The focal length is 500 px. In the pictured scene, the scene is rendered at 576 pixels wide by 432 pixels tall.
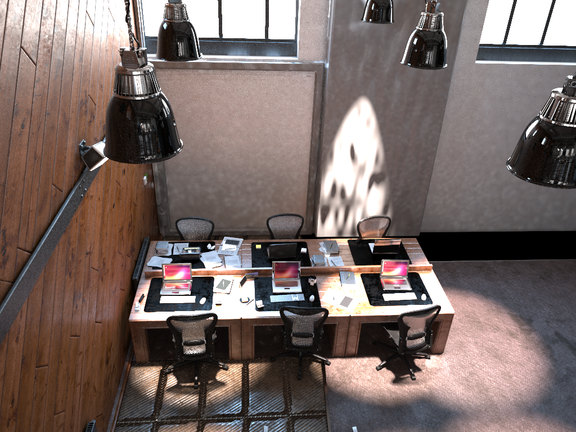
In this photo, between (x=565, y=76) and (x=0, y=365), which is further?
(x=565, y=76)

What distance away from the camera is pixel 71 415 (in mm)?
4406

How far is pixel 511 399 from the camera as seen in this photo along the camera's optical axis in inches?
243

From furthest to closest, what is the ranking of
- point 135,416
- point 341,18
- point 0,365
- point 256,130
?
point 256,130, point 341,18, point 135,416, point 0,365

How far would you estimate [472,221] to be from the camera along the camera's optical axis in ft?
30.9

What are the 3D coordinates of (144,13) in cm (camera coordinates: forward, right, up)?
(740, -213, 301)

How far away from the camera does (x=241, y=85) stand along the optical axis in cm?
774

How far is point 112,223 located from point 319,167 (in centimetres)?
373

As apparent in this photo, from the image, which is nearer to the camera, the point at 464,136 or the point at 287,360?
the point at 287,360

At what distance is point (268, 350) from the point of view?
6.72 metres

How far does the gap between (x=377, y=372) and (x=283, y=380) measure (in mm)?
1219

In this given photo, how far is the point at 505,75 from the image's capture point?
7970 millimetres

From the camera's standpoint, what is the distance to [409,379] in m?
6.37

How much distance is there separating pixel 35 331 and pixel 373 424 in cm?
390

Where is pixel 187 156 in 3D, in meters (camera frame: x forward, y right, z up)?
(8.29, -1.67, 0.99)

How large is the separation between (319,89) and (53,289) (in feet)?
16.9

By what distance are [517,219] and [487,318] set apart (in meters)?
2.85

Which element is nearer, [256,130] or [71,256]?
[71,256]

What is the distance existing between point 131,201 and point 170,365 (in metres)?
2.24

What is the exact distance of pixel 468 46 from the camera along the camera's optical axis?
770cm

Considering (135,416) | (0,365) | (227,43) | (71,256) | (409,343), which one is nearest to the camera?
(0,365)

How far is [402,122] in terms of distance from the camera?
25.9ft

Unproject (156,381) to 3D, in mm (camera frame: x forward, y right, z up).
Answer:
(6213, -1643, -2063)
